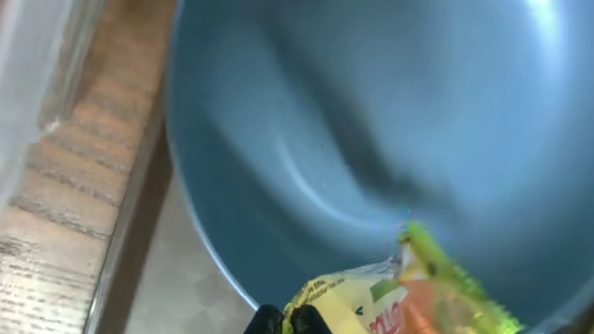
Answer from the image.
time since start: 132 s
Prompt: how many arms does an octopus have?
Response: an octopus has eight arms.

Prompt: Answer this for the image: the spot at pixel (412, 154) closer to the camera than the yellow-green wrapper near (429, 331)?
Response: No.

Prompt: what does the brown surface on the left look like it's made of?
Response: it looks like wood, or something with a wood grain finish.

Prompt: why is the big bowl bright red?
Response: it's not red, it's blue.

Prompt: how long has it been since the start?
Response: 132 seconds

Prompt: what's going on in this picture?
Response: it's a blurry close-up looking down into a rounded container, with a colorful crinkly packet and dark gripper tips at the bottom edge.

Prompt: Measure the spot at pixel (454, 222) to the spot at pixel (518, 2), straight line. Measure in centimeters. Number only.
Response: 10.4

